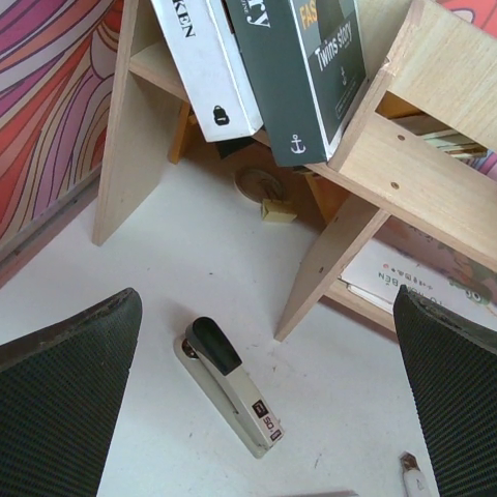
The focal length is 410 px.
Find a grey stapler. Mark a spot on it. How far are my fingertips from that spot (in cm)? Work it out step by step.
Where the fingertips would meet: at (266, 297), depth ≈ 14.9 cm
Grey stapler: at (229, 389), depth ≈ 40.3 cm
Ahead = object depth - fingertip depth = 40.3 - 14.9 = 25.4 cm
Right of the fingertips ≈ -4.0 cm
Down from the fingertips ≈ 12.3 cm
Straight-line distance = √(ahead² + right² + down²) = √(25.4² + (-4.0)² + 12.3²) = 28.5 cm
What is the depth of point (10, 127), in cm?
41.2
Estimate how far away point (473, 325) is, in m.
0.105
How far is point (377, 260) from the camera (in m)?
0.462
